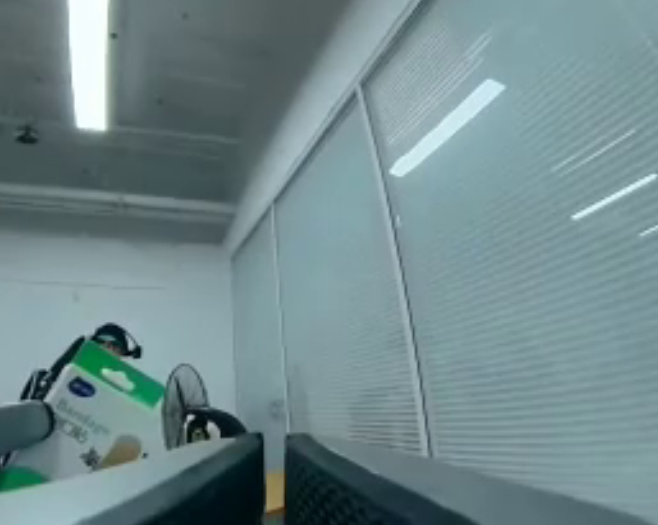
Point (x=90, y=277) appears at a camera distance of 122.5 inches.
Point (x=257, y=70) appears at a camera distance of 123.4 inches.
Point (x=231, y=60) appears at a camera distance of 117.5 inches.
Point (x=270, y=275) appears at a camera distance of 105.0 inches.
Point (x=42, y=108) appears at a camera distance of 120.5 inches.
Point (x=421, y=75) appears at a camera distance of 53.2 inches.
